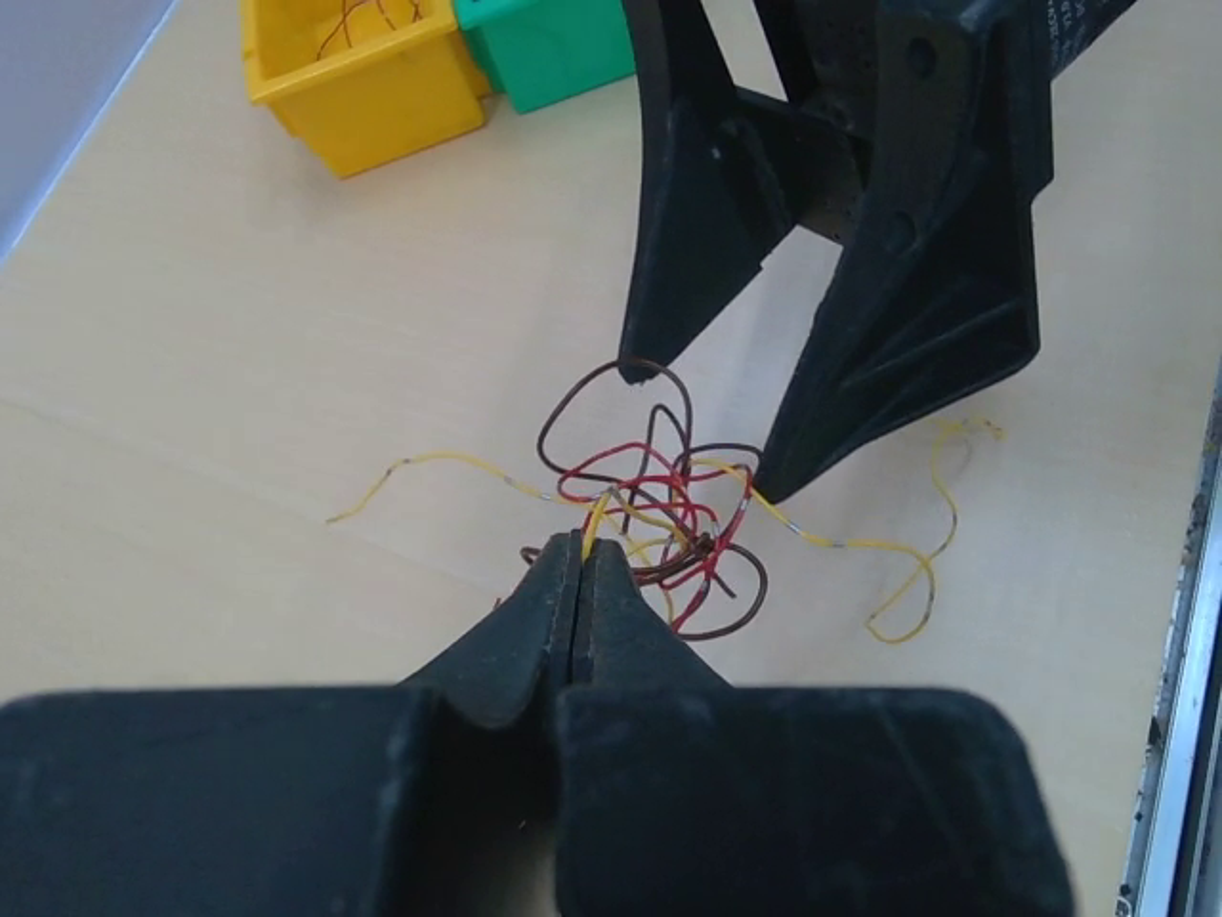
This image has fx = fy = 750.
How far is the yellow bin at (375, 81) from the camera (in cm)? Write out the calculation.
Physical span ≈ 13.1 cm
Opposite edges: (249, 88), (485, 88)
Span in pixels = 485 - 249 = 236 px
Distance = focal length × physical span / span in pixels = 750 × 13.1 / 236 = 41.6 cm
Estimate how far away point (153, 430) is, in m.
0.429
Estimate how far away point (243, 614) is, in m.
0.380
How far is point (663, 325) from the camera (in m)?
0.239
